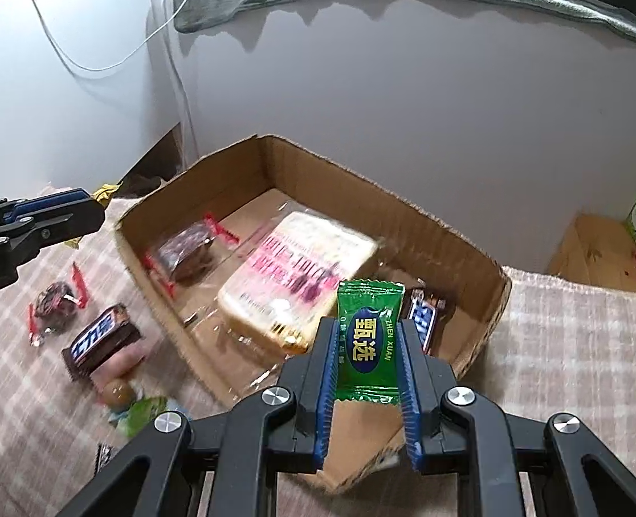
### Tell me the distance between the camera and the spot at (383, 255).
Depth: 0.270 m.

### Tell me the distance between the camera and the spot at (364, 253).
Depth: 0.247 m.

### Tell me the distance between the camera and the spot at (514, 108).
Depth: 0.523 m.

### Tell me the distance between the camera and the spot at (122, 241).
Depth: 0.246 m.

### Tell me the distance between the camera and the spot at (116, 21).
Depth: 0.486 m.

